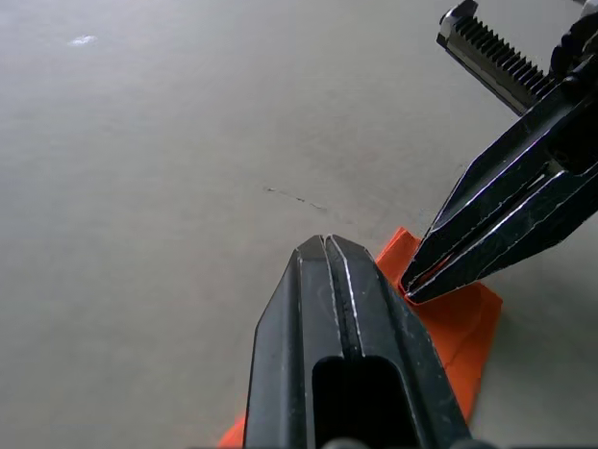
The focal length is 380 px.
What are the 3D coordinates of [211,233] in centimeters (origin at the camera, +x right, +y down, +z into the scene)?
(-2.5, 0.2, 10.8)

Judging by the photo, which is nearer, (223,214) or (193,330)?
(193,330)

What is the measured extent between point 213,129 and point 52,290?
75 millimetres

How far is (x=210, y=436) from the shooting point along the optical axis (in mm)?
77

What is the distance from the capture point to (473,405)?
9.8 centimetres

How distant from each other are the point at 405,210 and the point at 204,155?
7.2cm

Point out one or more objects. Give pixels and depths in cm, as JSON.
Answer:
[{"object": "wedge", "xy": [455, 325], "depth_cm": 10.8}]

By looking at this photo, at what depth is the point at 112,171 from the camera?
0.112 m

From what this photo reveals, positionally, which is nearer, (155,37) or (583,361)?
(583,361)

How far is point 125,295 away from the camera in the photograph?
0.089 m

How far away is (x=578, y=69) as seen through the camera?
0.323 feet

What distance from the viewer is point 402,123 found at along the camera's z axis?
0.170m

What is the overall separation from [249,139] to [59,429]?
10.0 cm

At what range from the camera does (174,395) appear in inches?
3.16

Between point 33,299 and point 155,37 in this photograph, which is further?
point 155,37

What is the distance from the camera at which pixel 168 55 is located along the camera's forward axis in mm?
155

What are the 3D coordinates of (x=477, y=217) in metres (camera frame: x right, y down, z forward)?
(0.047, -0.002, 0.100)

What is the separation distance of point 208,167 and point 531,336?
115 millimetres
